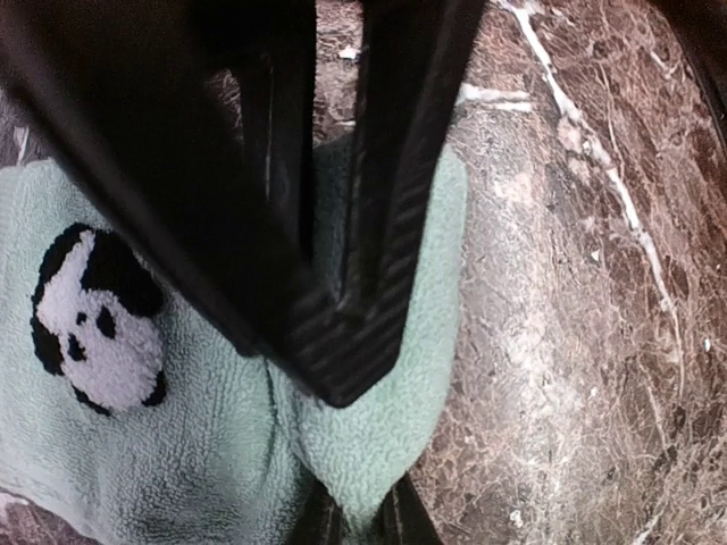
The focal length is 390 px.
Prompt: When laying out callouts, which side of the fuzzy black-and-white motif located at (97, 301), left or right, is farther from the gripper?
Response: Left

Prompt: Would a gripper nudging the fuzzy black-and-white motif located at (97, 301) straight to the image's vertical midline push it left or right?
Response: Right

